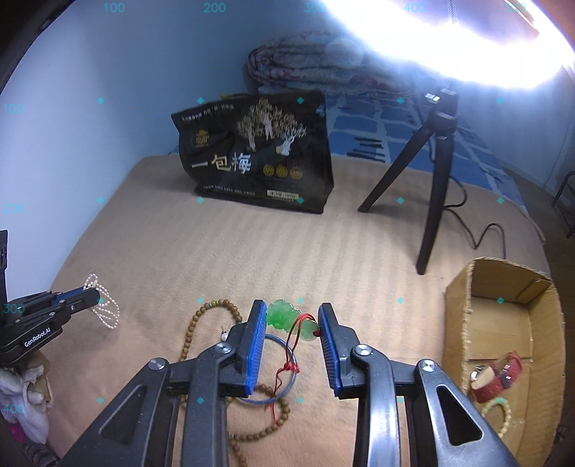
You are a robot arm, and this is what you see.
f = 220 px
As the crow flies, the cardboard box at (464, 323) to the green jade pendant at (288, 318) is 14.4 centimetres.
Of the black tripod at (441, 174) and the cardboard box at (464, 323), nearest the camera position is the cardboard box.
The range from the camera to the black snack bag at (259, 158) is 28.1 centimetres.
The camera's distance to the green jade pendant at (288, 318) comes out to 11.9 centimetres.
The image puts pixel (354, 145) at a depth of 44.6 centimetres.
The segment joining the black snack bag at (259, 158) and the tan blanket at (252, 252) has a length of 12.7 centimetres.
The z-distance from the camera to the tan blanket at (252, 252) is 27.4 centimetres.
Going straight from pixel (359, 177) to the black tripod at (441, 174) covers 17.6 centimetres.
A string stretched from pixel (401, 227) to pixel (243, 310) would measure 23.0 centimetres.
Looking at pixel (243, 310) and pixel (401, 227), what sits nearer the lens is pixel (243, 310).
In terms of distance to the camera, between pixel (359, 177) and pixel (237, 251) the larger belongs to pixel (359, 177).
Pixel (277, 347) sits 19.9 centimetres from the camera.
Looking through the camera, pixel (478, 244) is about 23.6 centimetres away.
